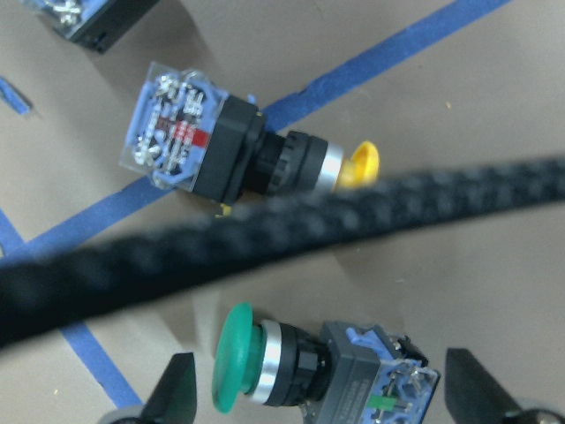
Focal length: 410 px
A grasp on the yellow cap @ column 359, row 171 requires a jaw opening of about 0.01 metres.
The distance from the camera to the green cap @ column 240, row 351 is 0.14 metres.
